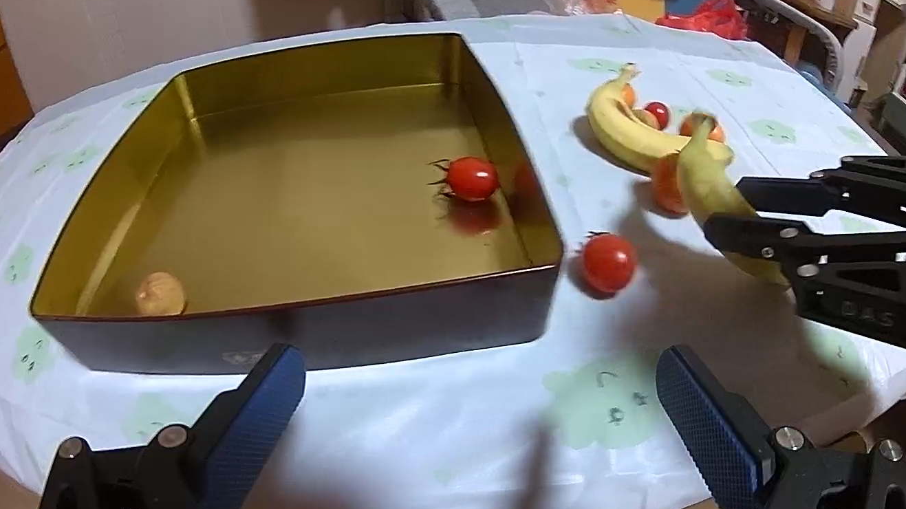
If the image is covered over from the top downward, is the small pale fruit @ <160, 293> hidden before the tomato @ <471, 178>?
no
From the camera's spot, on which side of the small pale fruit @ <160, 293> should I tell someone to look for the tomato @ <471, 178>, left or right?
right
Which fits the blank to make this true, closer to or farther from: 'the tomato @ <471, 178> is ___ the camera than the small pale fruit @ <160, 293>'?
farther from
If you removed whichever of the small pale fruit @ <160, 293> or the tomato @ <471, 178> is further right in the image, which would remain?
the small pale fruit
